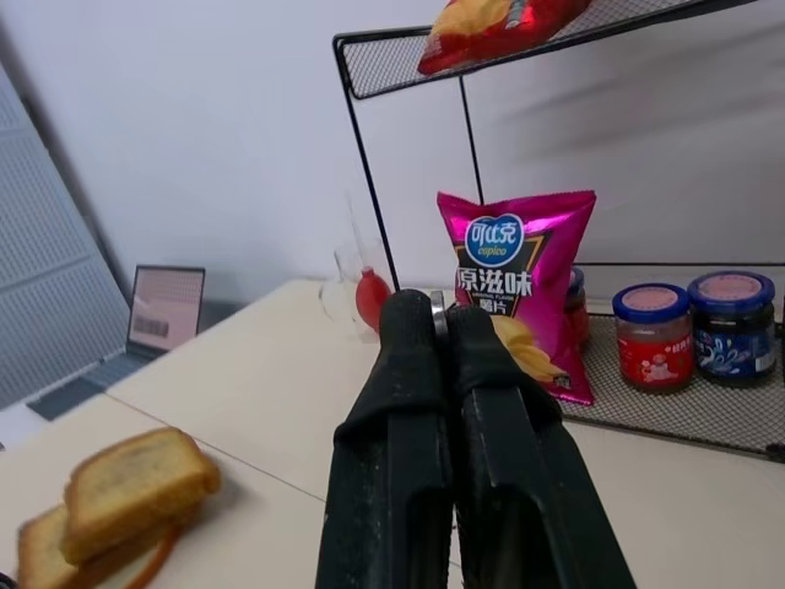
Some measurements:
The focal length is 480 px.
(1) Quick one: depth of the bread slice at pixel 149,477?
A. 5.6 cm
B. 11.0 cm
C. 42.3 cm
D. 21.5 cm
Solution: C. 42.3 cm
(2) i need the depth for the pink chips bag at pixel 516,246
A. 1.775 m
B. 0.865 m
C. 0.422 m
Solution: C. 0.422 m
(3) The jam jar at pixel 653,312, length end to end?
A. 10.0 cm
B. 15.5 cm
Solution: A. 10.0 cm
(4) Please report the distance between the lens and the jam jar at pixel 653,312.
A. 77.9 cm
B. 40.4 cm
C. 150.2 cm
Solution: B. 40.4 cm
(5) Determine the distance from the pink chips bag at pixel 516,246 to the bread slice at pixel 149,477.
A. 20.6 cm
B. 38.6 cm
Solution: B. 38.6 cm
